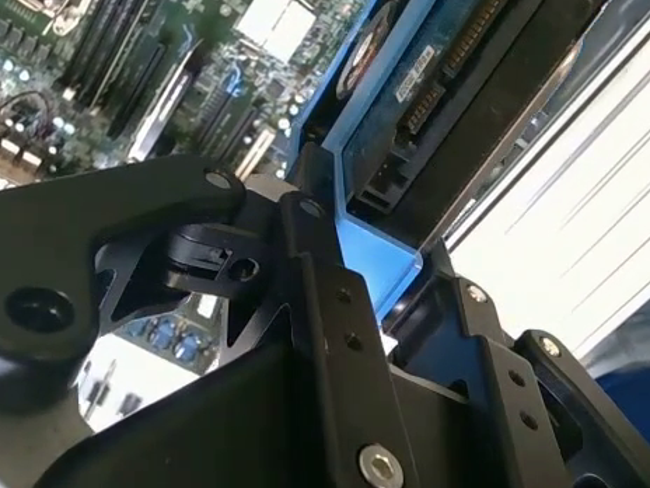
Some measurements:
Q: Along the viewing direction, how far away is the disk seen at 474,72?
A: Approximately 0.116 m.
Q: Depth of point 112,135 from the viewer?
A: Approximately 0.448 m.
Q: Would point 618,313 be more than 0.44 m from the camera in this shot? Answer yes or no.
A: Yes.
